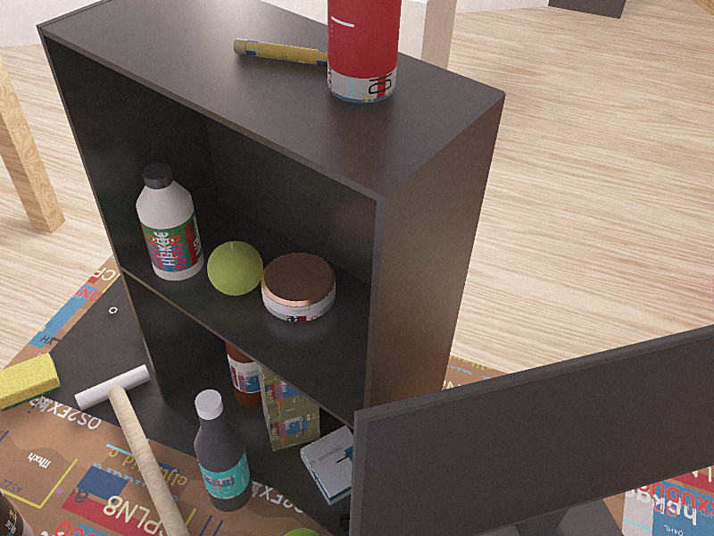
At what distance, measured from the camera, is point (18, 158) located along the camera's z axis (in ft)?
6.68

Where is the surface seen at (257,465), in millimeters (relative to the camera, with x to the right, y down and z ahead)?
(-144, 286, 926)

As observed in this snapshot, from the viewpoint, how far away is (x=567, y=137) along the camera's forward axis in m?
2.78

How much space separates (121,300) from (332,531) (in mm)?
567

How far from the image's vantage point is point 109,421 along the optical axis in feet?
3.21

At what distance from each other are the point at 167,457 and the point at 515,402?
1.927ft

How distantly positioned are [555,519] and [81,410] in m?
0.71

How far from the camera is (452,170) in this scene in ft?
1.60

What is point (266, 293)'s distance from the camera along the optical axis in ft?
2.35

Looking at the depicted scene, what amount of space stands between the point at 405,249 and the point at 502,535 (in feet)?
1.82

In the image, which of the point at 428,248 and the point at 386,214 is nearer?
the point at 386,214

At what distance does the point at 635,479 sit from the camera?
0.79m

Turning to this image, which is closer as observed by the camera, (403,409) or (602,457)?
(403,409)

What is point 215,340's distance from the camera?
1031 millimetres

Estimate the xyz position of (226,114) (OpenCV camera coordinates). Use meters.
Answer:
(-0.098, -0.114, 0.478)

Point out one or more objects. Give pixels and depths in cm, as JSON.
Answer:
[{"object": "bottle", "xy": [169, 224], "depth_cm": 70.6}, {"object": "hammer", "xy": [137, 442], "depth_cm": 92.6}, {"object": "box", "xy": [331, 464], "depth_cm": 90.3}, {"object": "marker", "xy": [280, 52], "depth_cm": 53.0}]

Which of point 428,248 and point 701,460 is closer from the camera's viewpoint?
point 428,248

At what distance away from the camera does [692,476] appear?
940 millimetres
